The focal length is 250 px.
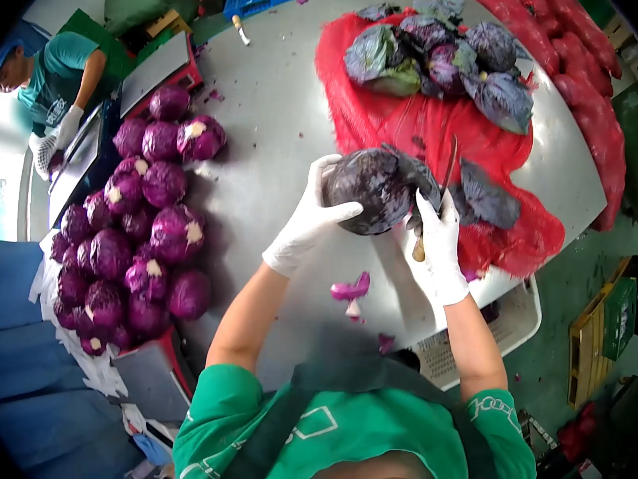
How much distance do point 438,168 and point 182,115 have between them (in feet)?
2.060

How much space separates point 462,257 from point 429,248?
5.14 inches

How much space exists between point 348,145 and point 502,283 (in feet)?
1.532

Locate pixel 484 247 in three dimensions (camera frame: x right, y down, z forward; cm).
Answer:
(32.6, 1.5, 40.4)

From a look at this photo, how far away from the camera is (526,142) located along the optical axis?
1.262 ft

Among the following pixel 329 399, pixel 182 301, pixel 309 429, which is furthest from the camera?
pixel 182 301

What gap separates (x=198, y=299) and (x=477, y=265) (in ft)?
1.822

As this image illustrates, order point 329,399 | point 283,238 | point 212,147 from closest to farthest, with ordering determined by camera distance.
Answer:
point 329,399 → point 283,238 → point 212,147

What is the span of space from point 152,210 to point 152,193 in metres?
0.064

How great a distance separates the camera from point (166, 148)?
461 mm

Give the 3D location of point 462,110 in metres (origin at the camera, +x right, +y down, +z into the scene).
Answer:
(0.326, -0.297, 0.436)

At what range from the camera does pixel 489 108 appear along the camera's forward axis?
37.6cm

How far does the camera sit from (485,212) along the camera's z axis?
42.4cm

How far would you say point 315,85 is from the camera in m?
0.495

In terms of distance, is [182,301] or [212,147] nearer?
[182,301]

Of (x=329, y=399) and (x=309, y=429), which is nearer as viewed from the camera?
(x=309, y=429)

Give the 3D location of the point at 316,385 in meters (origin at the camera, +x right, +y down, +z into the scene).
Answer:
(-0.004, 0.168, 0.247)

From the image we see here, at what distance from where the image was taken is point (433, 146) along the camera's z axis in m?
0.458

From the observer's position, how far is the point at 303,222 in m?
0.326

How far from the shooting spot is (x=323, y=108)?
19.50 inches

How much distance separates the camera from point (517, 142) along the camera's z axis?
0.410 m

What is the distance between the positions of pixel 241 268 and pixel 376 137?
0.401 meters
